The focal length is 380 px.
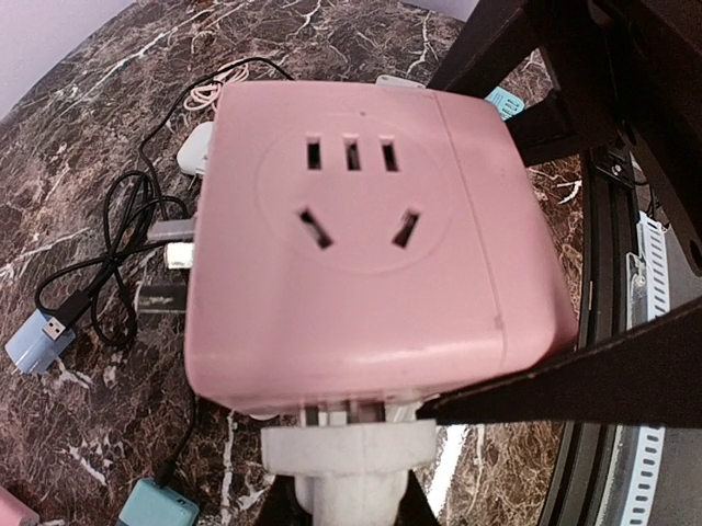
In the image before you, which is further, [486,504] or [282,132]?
[486,504]

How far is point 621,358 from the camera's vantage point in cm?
4.0

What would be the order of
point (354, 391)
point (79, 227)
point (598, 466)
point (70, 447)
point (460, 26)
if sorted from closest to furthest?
point (354, 391) → point (70, 447) → point (598, 466) → point (79, 227) → point (460, 26)

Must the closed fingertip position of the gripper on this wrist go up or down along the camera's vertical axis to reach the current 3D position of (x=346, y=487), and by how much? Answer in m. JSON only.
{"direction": "up", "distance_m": 0.018}

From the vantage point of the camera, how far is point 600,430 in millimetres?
234

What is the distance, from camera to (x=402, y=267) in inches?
2.06

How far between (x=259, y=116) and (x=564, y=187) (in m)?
0.373

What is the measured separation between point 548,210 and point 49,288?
455 mm

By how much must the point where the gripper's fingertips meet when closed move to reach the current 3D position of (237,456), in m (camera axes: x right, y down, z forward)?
(-0.070, 0.070, 0.124)

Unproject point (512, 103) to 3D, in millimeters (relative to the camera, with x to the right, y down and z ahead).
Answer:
(197, -186, 376)

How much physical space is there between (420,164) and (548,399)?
43 mm

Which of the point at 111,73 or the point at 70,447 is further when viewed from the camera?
the point at 111,73

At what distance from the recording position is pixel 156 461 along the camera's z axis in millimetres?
207

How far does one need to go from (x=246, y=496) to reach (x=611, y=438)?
306 mm

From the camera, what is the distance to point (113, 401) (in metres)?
0.220

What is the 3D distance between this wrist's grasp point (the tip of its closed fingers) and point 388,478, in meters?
0.042

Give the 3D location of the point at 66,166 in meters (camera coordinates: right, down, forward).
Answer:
(-0.279, -0.100, 0.302)

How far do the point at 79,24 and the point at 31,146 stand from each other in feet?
0.880

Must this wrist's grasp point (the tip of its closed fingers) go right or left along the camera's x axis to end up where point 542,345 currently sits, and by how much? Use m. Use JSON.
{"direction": "right", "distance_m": 0.028}

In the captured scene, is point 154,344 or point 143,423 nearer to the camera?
point 143,423

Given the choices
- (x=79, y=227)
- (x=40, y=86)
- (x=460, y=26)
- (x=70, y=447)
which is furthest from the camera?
(x=460, y=26)

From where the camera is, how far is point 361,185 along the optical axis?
0.058 metres

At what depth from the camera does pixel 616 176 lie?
34.5 centimetres

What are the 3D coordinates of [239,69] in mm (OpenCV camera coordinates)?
(-114, -219, 373)

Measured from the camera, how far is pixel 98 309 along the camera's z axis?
0.248 m

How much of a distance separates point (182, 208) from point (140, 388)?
0.144 metres

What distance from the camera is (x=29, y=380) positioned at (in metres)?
0.215
